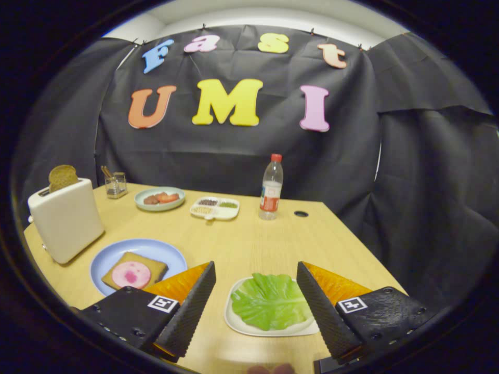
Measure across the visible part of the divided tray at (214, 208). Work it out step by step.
True size ≈ 17.7 cm
Opposite edges: (189, 208), (239, 208)
Size in the image = 239 - 189 = 50 px
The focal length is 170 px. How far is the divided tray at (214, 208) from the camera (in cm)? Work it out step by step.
Distance = focal length × true size / size in the image = 170 × 17.7 / 50 = 60.2 cm
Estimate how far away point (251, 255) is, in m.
0.354
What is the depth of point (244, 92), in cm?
73.6
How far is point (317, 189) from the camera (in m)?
0.919
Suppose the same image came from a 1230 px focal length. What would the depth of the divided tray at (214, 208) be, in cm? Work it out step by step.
Distance = focal length × true size / size in the image = 1230 × 17.7 / 50 = 435.4 cm
